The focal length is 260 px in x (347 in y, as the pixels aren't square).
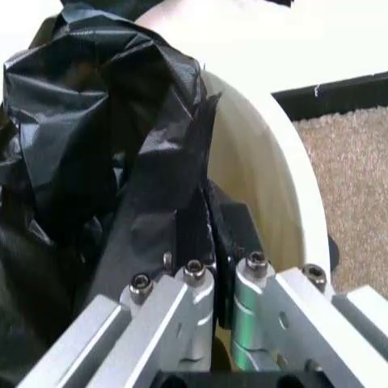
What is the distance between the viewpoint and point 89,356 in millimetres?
64

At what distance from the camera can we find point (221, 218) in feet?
0.364

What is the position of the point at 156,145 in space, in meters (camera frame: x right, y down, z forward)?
(-0.021, -0.020, 0.141)

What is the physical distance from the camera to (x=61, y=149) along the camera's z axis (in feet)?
0.606

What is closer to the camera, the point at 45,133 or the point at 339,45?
the point at 45,133

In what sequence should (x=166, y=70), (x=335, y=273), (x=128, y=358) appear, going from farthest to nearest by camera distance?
(x=335, y=273), (x=166, y=70), (x=128, y=358)

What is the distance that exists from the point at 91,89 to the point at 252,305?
0.517 ft

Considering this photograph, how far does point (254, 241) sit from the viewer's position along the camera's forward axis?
103 millimetres

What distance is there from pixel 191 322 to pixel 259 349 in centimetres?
2.7

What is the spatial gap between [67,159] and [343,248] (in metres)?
0.366

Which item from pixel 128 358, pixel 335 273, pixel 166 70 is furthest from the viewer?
pixel 335 273

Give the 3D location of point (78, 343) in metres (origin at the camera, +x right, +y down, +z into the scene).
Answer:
(-0.030, 0.029, 0.065)

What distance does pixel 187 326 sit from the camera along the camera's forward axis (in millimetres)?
81

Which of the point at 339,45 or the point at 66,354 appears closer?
the point at 66,354

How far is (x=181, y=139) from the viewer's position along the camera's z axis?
0.458 ft

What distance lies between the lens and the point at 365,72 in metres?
0.420

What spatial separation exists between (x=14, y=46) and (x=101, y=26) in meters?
0.374

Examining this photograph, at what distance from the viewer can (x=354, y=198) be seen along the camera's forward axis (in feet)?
1.321

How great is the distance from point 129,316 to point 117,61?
14.4cm

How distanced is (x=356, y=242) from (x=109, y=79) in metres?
0.364

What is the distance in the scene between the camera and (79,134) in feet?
0.610

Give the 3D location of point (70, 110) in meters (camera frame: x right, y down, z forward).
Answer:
(-0.089, -0.045, 0.182)

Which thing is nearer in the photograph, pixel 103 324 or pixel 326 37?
pixel 103 324
